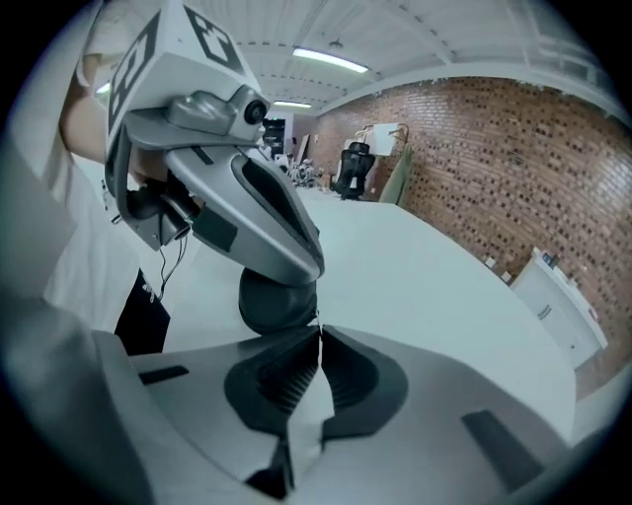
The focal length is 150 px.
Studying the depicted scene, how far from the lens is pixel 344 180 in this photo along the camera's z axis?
2.002 m

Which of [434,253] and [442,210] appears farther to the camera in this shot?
[442,210]

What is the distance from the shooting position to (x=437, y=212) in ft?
5.186

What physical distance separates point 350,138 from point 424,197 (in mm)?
2484

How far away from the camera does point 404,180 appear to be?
1.661m

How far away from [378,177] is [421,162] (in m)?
0.867

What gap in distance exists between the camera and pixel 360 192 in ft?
6.880

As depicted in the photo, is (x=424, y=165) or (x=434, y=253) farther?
(x=424, y=165)

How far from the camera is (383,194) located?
5.937 ft

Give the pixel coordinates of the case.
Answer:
(276, 301)

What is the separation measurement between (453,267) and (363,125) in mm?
3601

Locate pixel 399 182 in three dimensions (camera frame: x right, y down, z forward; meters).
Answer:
(1.055, -0.917, 1.688)

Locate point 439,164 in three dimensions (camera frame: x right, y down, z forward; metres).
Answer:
(1.531, -1.126, 1.397)

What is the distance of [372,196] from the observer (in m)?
2.658

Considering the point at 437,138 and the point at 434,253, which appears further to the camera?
the point at 437,138

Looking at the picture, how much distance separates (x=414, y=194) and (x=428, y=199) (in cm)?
24.7

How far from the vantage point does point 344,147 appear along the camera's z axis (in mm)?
3344

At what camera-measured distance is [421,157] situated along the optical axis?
1614 mm
